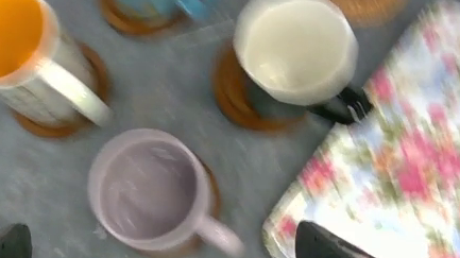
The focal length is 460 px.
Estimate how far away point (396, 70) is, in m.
0.443
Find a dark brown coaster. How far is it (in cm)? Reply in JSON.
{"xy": [51, 132], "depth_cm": 47.4}
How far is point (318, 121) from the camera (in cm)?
44.7
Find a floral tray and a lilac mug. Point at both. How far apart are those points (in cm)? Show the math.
Floral tray: at (458, 185), depth ≈ 41.5 cm
Lilac mug: at (148, 179), depth ≈ 39.3 cm
Difference across the image ≈ 28.1 cm
Depth difference = 41.5 − 39.3 = 2.2 cm
Total distance = √(difference across the image² + depth difference²) = √(28.1² + 2.2²) = 28.2 cm
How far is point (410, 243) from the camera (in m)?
0.412
